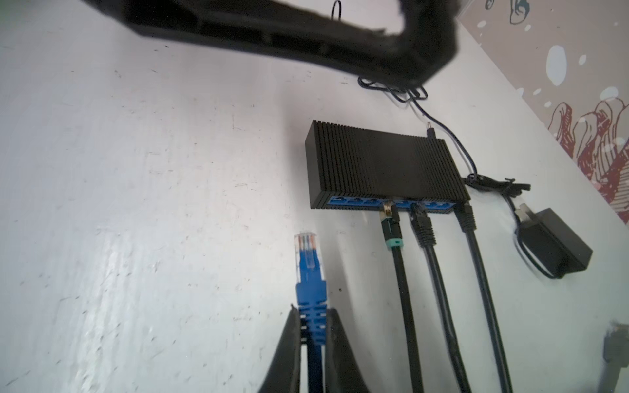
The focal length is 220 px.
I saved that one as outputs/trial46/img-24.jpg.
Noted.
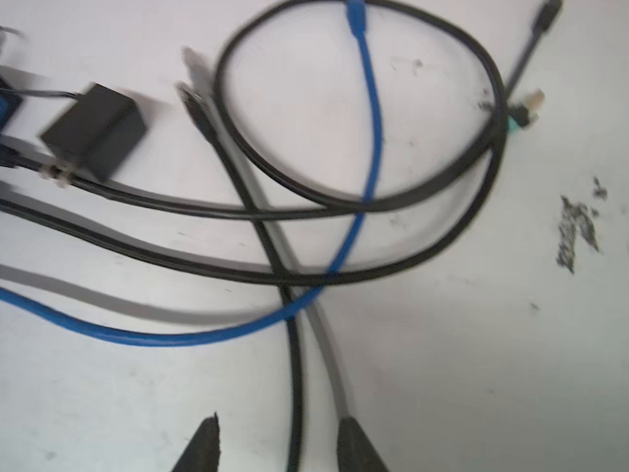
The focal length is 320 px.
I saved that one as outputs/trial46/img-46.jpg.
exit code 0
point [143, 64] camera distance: 23.7 centimeters
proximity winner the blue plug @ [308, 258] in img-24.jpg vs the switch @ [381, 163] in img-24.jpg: the blue plug
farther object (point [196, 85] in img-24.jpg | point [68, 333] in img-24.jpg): point [196, 85] in img-24.jpg
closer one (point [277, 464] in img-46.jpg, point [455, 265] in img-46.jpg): point [277, 464] in img-46.jpg
